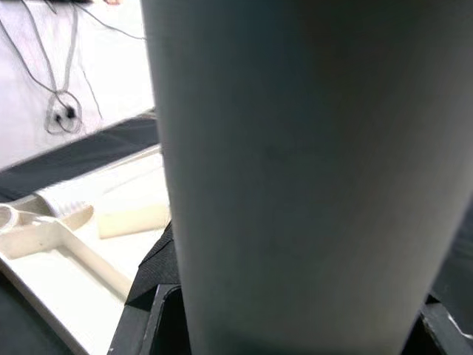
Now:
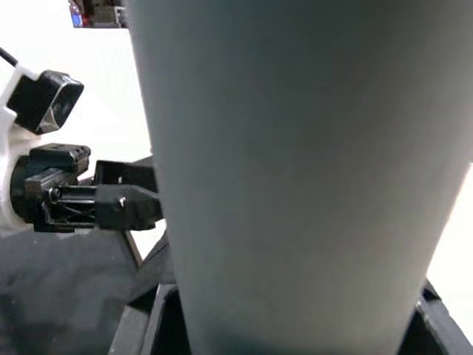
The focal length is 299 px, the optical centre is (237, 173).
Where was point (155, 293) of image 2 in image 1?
on the gripper
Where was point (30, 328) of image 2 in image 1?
out of view
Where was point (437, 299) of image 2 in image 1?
on the gripper
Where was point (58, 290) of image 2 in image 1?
out of view
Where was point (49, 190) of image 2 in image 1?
out of view
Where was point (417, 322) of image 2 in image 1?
on the gripper
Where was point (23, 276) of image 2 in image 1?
out of view
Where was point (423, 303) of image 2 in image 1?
on the gripper
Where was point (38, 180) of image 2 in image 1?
out of view
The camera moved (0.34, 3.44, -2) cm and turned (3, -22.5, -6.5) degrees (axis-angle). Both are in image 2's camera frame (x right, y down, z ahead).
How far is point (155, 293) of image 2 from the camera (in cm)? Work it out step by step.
Same point in image 1: it moves with the camera, so can't triangulate
Depth ~ 6.5 cm
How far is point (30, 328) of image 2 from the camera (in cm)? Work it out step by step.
Same point in image 1: out of view, so can't triangulate
Depth ~ 22.9 cm
